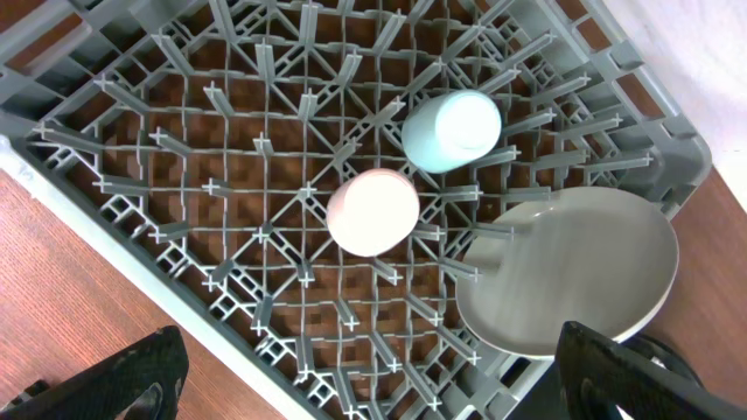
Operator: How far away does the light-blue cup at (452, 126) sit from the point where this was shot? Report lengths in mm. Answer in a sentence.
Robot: From the viewpoint of this photo, the light-blue cup at (452, 126) is 308 mm away.
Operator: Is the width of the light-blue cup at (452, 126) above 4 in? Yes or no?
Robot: no
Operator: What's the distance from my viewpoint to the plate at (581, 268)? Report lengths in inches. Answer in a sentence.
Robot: The camera sees the plate at (581, 268) at a depth of 12.8 in.
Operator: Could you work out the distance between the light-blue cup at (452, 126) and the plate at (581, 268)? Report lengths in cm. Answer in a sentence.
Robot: The segment joining the light-blue cup at (452, 126) and the plate at (581, 268) has a length of 16.7 cm.
